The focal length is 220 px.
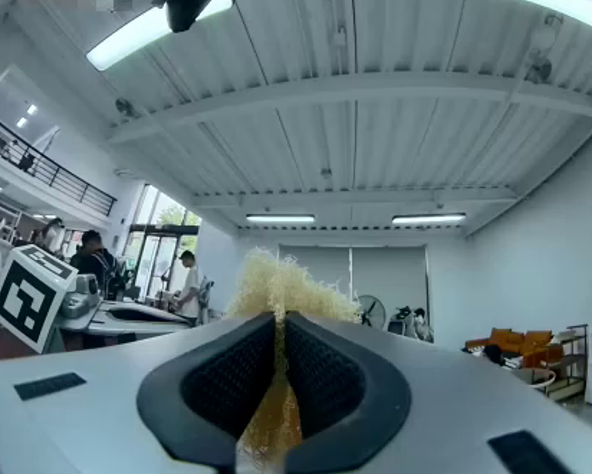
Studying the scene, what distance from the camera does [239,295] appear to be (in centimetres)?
12.5

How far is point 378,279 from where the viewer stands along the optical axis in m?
4.48

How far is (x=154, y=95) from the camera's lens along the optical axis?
1.56 meters

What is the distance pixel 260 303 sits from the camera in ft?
0.40

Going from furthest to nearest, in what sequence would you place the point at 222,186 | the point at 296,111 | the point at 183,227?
1. the point at 183,227
2. the point at 222,186
3. the point at 296,111

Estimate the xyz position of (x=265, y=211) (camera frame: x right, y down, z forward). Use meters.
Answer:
(-0.526, -0.422, 3.653)

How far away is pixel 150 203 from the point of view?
219.35 inches

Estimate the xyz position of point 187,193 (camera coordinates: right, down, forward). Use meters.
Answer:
(-1.842, -0.707, 3.389)

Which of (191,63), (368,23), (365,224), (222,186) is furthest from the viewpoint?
(365,224)

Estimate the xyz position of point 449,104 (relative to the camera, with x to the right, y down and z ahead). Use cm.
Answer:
(138.4, -112.9, 148.0)

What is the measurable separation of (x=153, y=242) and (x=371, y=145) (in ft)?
19.57

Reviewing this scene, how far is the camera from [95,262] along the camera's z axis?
5.197 ft

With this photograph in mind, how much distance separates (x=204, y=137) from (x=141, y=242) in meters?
4.84

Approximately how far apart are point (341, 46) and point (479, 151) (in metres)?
2.08

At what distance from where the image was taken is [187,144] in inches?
88.68

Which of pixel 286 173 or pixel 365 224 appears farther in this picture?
pixel 365 224

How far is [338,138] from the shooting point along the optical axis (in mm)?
2104

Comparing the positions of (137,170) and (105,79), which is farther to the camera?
(137,170)

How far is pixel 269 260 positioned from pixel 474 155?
3092 millimetres

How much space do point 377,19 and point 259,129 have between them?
1.46 m

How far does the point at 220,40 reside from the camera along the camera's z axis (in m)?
1.11

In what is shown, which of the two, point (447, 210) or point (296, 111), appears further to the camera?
point (447, 210)

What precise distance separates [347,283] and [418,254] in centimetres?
173.1
